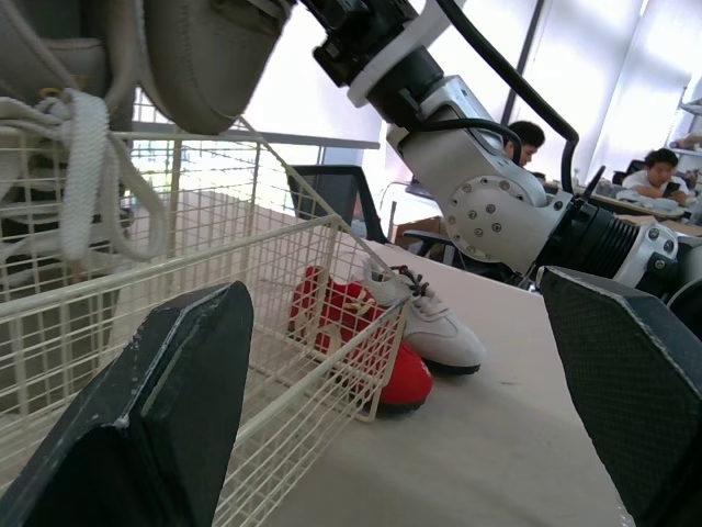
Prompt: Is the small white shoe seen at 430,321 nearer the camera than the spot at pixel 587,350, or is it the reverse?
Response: From the camera's viewpoint, the closer of the small white shoe seen at 430,321 and the spot at pixel 587,350 is the spot at pixel 587,350.

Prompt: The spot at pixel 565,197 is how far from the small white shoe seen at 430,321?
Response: The segment joining the small white shoe seen at 430,321 and the spot at pixel 565,197 has a length of 8.3 in.

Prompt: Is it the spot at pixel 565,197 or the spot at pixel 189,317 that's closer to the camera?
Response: Comparing the spot at pixel 565,197 with the spot at pixel 189,317, the nearer to the camera is the spot at pixel 189,317.

